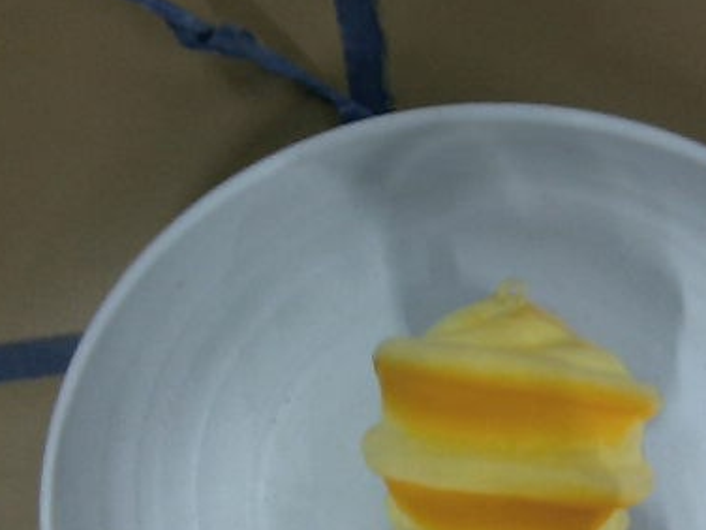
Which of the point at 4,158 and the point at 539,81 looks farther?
the point at 4,158

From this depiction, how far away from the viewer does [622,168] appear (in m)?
0.17

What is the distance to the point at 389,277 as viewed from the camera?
201 millimetres

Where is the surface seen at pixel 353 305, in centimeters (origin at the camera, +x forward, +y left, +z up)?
(20.4, 0.0, -0.9)

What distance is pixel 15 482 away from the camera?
0.767 feet

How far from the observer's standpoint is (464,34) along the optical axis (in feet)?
0.62

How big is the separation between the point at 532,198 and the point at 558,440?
5.5 centimetres

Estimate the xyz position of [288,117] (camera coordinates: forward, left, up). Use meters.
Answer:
(0.199, 0.014, 0.033)

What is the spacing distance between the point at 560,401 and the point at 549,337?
1.5 centimetres

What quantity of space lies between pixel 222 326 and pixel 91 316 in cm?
3.7

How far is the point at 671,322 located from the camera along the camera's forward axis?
19.3cm

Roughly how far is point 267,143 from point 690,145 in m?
0.09

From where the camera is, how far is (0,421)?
0.755 feet

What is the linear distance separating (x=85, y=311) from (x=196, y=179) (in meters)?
0.04

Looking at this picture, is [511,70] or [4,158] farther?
[4,158]

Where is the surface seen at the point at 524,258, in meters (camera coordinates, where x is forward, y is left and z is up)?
(0.195, -0.039, 0.002)

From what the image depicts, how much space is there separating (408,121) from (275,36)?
0.04 meters

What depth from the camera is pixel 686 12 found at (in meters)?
0.18

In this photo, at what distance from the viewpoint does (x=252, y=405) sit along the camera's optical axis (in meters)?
0.21

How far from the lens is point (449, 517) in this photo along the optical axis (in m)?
0.16
